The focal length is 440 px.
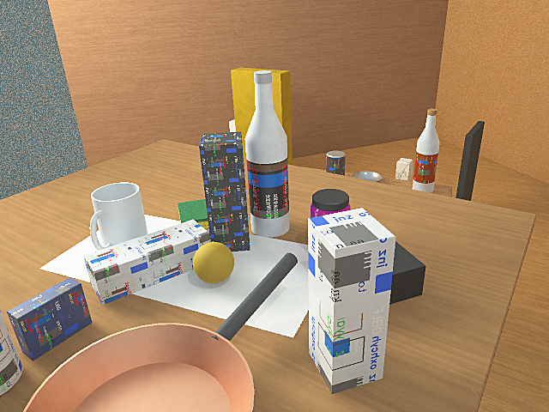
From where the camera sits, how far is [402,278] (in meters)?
0.638

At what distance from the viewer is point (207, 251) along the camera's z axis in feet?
2.247

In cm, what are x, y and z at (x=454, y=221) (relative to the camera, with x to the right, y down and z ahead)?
(35.5, 3.1, 86.9)

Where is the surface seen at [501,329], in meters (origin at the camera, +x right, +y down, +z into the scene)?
(0.309, 0.168, 0.600)

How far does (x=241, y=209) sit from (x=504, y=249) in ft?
1.534

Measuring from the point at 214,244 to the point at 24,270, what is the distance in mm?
357

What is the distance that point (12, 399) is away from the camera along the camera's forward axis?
0.525m

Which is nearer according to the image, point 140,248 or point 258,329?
point 258,329

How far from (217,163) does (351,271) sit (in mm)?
355

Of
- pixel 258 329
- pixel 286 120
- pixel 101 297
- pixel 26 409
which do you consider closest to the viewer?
pixel 26 409

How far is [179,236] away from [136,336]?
0.702ft

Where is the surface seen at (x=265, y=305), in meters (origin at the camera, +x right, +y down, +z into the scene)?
(-0.014, 0.150, 0.660)

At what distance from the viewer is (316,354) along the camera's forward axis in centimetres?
54.0

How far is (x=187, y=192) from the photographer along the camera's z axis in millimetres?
1048

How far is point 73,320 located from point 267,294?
0.274m

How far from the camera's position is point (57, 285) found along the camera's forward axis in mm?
608

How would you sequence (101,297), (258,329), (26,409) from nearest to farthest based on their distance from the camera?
(26,409) → (258,329) → (101,297)

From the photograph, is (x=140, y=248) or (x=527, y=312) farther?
(x=527, y=312)

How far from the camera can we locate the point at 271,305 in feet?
2.170

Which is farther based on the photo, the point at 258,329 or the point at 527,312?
the point at 527,312

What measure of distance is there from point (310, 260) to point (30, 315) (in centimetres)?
36.6

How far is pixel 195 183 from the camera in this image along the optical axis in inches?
43.20

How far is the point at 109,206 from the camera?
747mm
